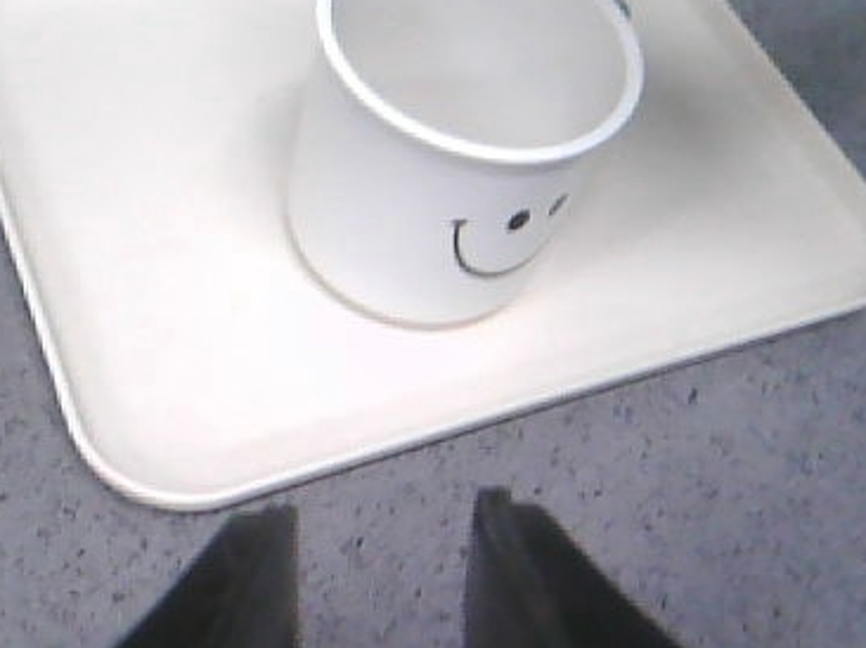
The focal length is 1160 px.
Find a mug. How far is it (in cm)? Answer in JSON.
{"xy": [474, 76], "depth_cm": 38.6}
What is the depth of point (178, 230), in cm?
37.3
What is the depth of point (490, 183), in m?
0.306
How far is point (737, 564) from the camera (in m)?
0.348
